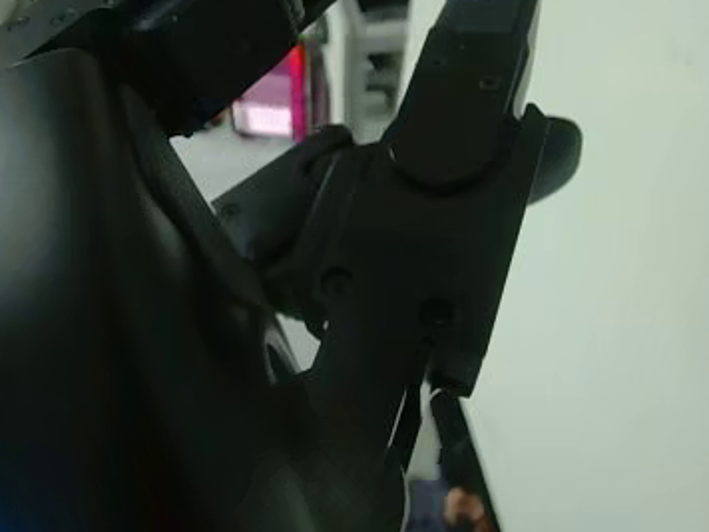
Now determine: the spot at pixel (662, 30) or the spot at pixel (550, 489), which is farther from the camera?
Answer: spot at pixel (550, 489)
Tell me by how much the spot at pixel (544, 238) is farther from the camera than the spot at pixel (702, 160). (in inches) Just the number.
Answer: 6.4
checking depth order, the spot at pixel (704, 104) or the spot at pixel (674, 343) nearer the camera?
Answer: spot at pixel (704, 104)
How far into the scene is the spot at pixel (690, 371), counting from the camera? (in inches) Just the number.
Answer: 12.0
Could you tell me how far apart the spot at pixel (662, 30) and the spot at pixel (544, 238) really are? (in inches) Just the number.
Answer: 7.0
